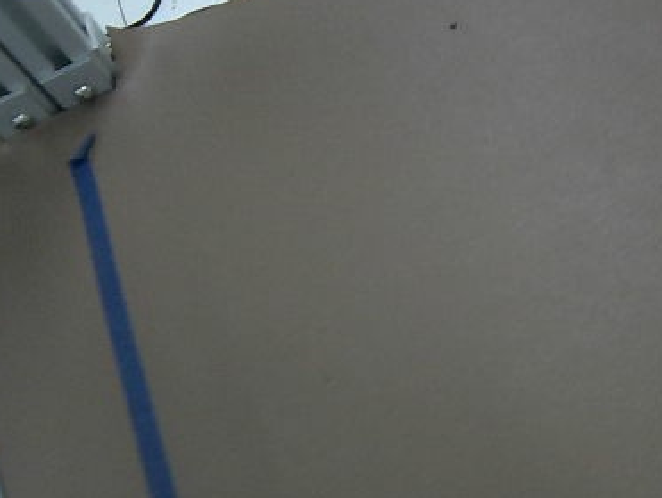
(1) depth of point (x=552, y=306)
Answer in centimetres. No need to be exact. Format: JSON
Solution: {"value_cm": 30}
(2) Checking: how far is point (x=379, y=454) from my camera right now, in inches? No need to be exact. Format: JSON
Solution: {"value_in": 12}
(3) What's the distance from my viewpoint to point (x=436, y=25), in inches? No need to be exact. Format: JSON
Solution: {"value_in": 15}
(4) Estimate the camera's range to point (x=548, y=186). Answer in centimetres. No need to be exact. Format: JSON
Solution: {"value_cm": 33}
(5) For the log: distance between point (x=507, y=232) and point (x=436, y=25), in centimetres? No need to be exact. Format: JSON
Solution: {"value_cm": 12}
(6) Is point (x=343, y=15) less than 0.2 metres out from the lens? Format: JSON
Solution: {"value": false}
